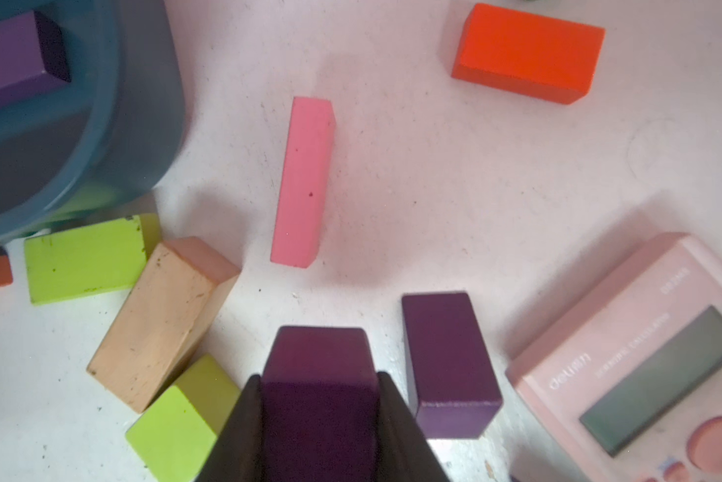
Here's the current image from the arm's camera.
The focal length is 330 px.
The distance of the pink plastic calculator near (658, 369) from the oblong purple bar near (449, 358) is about 7.6 cm.
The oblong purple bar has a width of 3.2 cm.
